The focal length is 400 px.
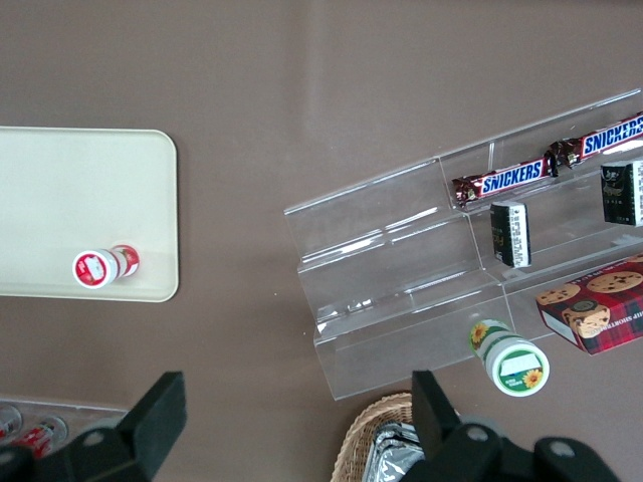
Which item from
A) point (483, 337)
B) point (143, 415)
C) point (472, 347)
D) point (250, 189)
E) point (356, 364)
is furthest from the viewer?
point (250, 189)

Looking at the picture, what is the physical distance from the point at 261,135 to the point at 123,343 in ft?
1.30

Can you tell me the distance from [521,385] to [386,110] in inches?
15.34

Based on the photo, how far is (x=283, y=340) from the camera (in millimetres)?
622

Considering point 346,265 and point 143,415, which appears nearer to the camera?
point 143,415

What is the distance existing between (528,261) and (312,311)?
30.9 cm

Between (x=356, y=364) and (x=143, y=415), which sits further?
(x=356, y=364)

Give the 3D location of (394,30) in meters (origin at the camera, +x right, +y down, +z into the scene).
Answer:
(0.092, -0.287, 0.553)

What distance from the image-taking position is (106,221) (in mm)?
615

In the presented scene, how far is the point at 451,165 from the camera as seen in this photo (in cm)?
57.0

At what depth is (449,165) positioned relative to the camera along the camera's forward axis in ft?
1.87

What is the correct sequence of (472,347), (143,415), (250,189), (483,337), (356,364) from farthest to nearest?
(250,189)
(356,364)
(472,347)
(483,337)
(143,415)

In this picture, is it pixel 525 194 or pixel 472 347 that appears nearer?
pixel 472 347

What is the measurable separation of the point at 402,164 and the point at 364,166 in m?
0.06

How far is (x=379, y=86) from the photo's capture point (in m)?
0.56

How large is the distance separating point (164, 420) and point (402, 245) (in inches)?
19.39

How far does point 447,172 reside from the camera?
0.57 meters

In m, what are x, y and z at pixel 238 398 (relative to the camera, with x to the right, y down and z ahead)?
(-0.142, 0.256, 0.639)

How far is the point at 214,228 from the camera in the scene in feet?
1.98

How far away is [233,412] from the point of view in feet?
2.11

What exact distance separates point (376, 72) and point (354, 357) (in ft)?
1.31

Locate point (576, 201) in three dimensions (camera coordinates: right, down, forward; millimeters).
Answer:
(353, -52, 571)

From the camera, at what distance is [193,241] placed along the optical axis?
608mm
